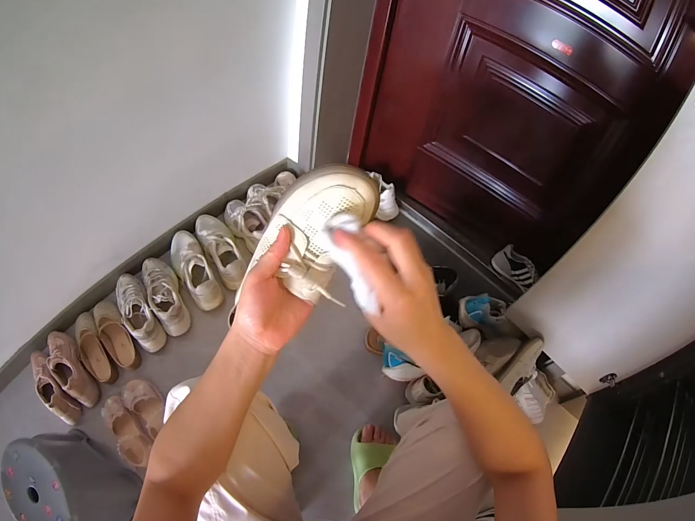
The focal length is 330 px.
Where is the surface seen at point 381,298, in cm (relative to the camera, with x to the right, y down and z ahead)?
(3.0, 3.4, 29.3)

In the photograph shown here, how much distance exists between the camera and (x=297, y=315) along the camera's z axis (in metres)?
0.34

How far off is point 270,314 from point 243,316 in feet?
0.09

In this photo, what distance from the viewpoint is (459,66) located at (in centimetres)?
76.1

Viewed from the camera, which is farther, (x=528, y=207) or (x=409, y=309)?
(x=528, y=207)

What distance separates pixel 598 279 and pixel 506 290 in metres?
0.51

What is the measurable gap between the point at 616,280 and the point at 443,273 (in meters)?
0.55

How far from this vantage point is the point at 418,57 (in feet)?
2.64

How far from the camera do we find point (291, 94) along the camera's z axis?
0.92 metres

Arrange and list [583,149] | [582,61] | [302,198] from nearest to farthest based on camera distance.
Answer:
[302,198] → [583,149] → [582,61]

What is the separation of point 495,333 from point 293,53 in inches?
40.30

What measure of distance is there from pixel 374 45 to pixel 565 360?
1.05m

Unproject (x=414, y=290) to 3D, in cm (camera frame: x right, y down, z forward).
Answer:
(5.8, 2.6, 28.1)

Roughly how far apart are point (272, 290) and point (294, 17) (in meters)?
0.78

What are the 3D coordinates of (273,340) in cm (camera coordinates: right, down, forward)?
(-7.3, 8.0, 31.8)

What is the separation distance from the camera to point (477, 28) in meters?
0.64

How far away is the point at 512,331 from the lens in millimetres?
903

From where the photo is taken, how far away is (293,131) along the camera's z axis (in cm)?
103.3

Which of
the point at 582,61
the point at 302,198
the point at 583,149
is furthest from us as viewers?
the point at 582,61

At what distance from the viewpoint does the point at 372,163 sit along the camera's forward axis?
1181 millimetres

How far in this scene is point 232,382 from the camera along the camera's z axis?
30.5 centimetres
